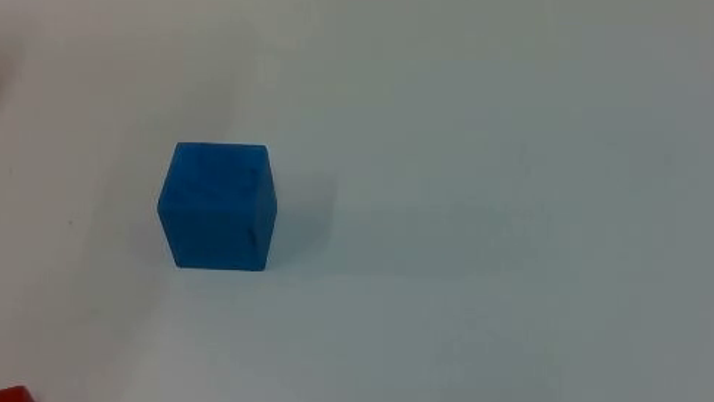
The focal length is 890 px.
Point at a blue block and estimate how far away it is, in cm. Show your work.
Location: (217, 206)
Opposite edges: (214, 267), (219, 144)
Size in pixels = sqrt((219 - 214)^2 + (267 - 144)^2) = 123 px
Actual size: about 6.8 cm
Distance = focal length * actual size / size in pixels = 890 * 6.8 / 123 = 49.2 cm
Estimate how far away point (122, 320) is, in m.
0.474
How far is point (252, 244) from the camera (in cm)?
47.8
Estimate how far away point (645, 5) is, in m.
0.659
